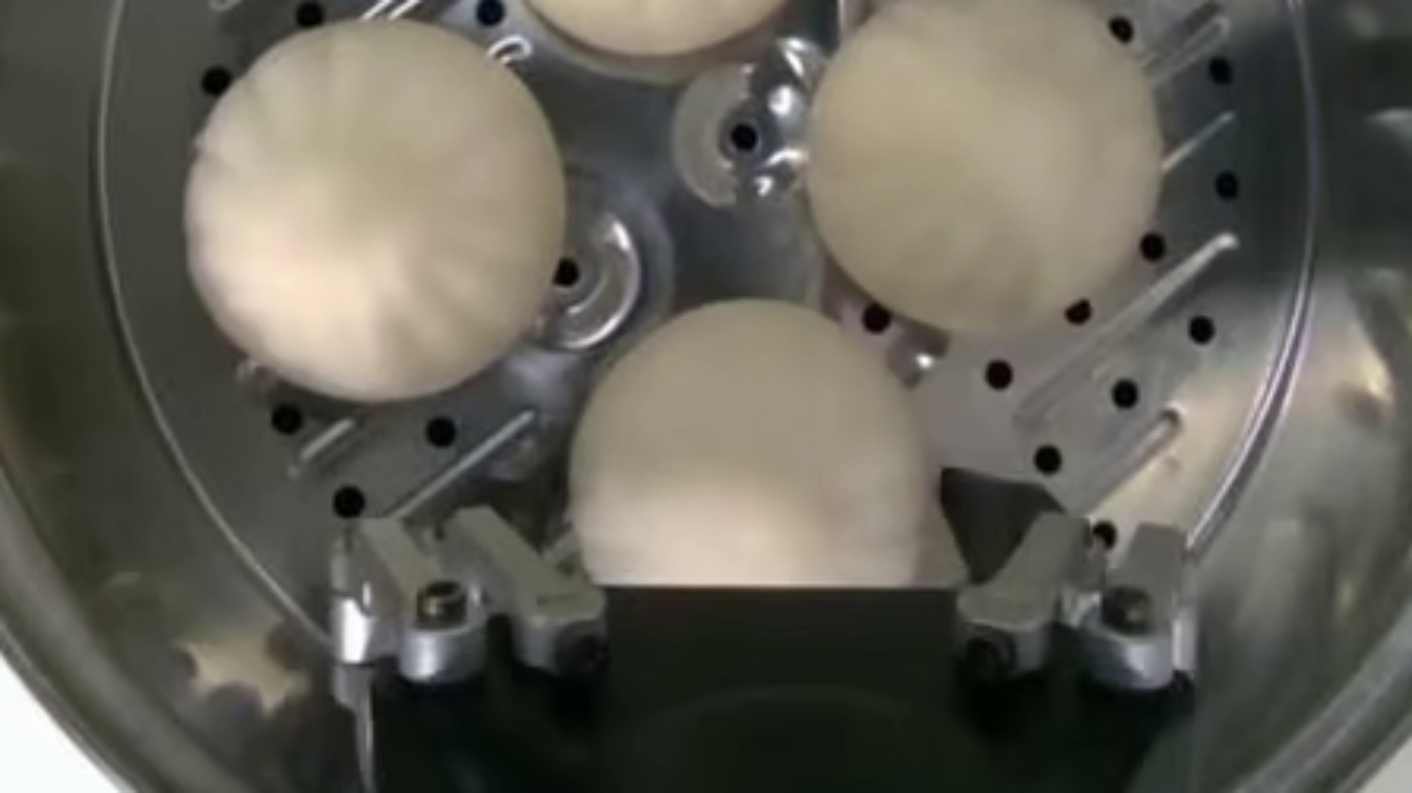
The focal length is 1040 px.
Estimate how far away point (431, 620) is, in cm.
14.3
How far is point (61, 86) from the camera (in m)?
0.21
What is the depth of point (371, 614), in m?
0.16
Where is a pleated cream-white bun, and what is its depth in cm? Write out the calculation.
Pixel: (377, 200)
Opposite edges: (187, 211), (563, 211)
Size in the image = 563 - 187 = 376 px
Actual size ≈ 7.2 cm
Distance from the camera = focal length * actual size / size in the image = 1040 * 7.2 / 376 = 19.9 cm
